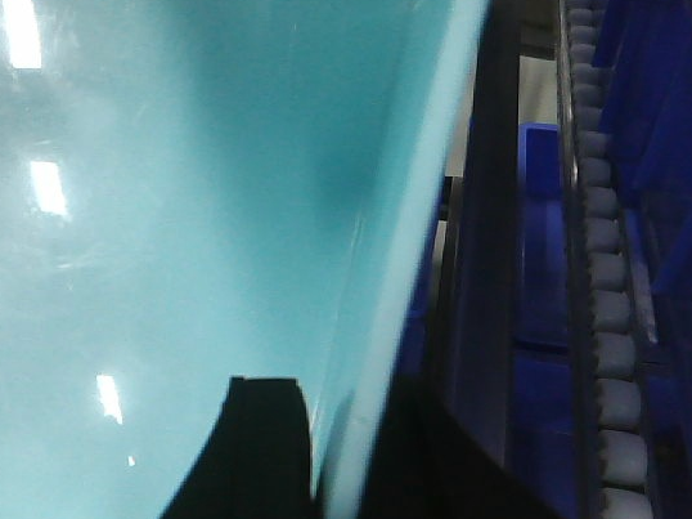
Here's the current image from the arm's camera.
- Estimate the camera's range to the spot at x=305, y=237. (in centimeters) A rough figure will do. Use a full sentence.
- The depth of the spot at x=305, y=237 is 19 cm.
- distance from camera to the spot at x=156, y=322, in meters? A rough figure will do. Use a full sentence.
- The spot at x=156, y=322 appears at a camera distance of 0.19 m.
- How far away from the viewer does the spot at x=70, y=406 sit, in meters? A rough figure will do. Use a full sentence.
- The spot at x=70, y=406 is at a depth of 0.19 m.
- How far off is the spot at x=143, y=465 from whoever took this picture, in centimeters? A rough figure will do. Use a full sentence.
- Along the camera's viewing axis, the spot at x=143, y=465 is 18 cm out.
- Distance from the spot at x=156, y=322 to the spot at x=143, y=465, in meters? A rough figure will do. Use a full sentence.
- From the spot at x=143, y=465 to the spot at x=156, y=322 it is 0.04 m.
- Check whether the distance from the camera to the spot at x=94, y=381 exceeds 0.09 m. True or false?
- true
